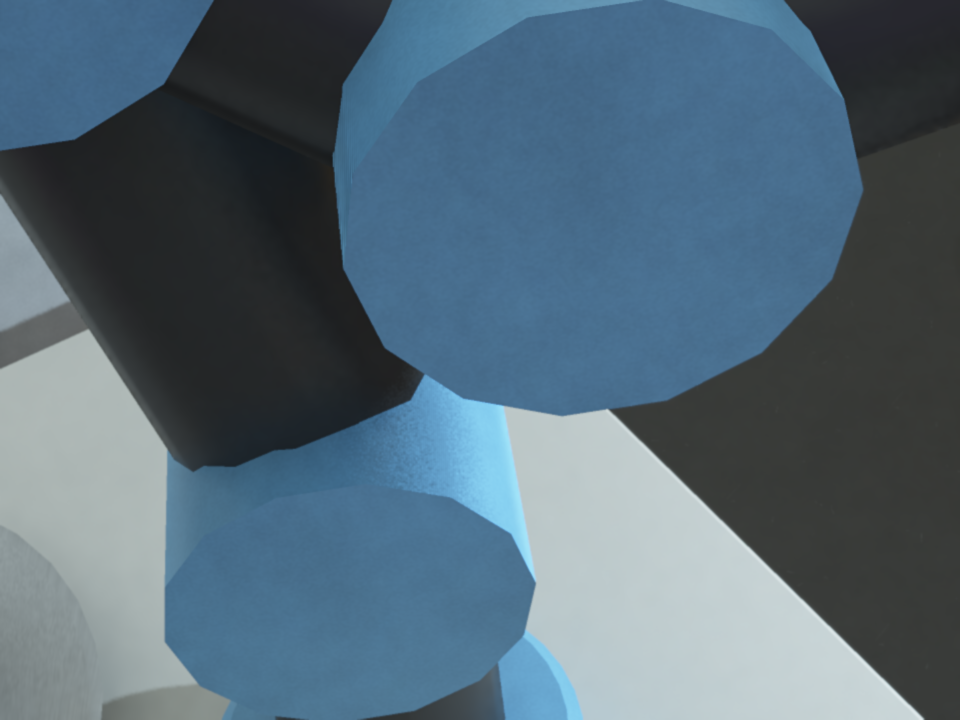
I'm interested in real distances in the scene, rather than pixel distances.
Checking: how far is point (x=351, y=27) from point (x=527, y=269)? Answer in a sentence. It's about 4.3 centimeters.
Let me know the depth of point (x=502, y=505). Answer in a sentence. The camera is 32.9 centimeters from point (x=502, y=505).
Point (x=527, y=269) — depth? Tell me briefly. Maybe 24.2 centimeters.
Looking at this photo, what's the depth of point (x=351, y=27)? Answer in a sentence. It's roughly 23.8 centimeters from the lens.
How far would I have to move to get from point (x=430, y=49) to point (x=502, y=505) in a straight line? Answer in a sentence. I'd say 12.9 centimeters.
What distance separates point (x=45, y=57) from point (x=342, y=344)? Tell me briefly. Somewhere around 9.0 centimeters.
